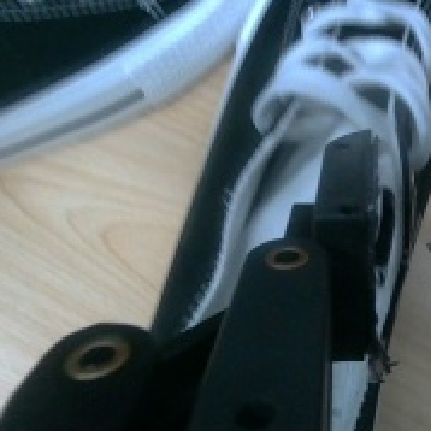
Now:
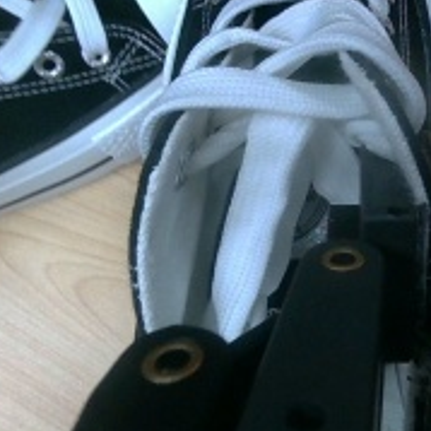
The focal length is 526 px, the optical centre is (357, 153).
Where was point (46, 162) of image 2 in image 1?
[74, 92]
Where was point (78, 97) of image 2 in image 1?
[110, 22]
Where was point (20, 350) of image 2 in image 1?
[41, 303]
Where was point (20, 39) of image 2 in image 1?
out of view
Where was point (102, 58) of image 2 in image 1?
out of view
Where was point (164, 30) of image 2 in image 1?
out of view
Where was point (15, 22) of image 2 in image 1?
out of view
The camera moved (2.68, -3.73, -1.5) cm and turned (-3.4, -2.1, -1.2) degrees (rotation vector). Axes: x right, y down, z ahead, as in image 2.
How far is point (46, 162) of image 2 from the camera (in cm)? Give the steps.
Match in image 1: (74, 92)
Lens distortion: small
With the camera's turn undone = (74, 92) rotated by (3.4, 2.1, 1.2) degrees = (98, 56)
Shift in y = 56 - 162 = -106 px
Pixels from centre = 56 - 153 = -97 px
Depth = (focal length · move down - pixels from centre · move ahead) / shift = (526 · (-3.73) - (-97) · (-1.5)) / (-106) = (-1961.98 - 145.5) / (-106) = -2107.48 / (-106) = 19.9 cm
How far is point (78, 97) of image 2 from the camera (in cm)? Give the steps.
Match in image 1: (110, 22)
Lens distortion: small
With the camera's turn undone = (110, 22) rotated by (3.4, 2.1, 1.2) degrees = (132, -14)
Shift in y = -14 - 97 = -111 px
Pixels from centre = -14 - 153 = -167 px
Depth = (focal length · move down - pixels from centre · move ahead) / shift = (526 · (-3.73) - (-167) · (-1.5)) / (-111) = (-1961.98 - 250.5) / (-111) = -2212.48 / (-111) = 19.9 cm
